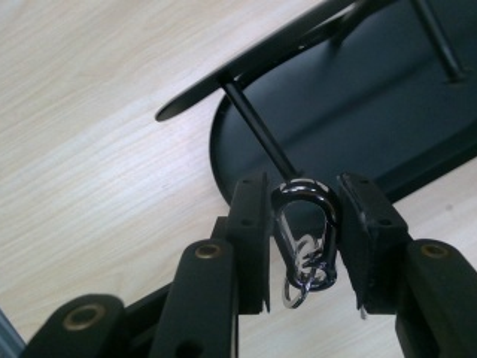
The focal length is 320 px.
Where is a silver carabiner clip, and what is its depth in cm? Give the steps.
Position in the image: (309, 281)
Edges: (303, 180), (313, 290)
Size in pixels = sqrt((313 - 303)^2 + (290 - 180)^2) = 110 px
Real size: about 3.7 cm
Distance = focal length * real size / size in pixels = 320 * 3.7 / 110 = 10.8 cm
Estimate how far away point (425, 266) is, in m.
0.066
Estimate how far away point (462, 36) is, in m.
0.278
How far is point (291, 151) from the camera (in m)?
0.288
